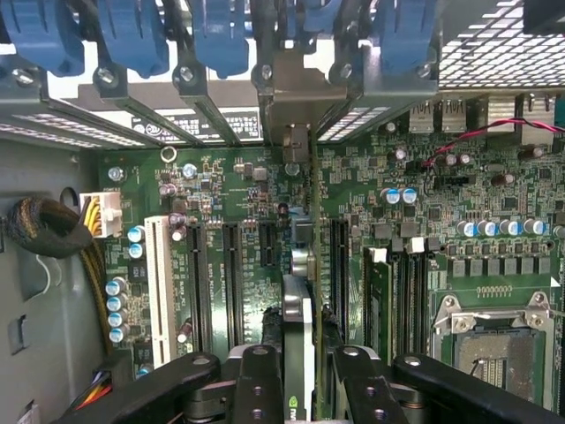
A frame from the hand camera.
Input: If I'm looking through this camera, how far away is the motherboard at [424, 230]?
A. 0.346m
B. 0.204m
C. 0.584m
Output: B
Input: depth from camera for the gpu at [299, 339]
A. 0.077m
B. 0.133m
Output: B
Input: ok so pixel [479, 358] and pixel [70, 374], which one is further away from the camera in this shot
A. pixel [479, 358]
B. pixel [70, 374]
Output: A
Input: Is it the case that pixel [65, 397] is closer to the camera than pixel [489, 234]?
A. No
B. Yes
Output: B
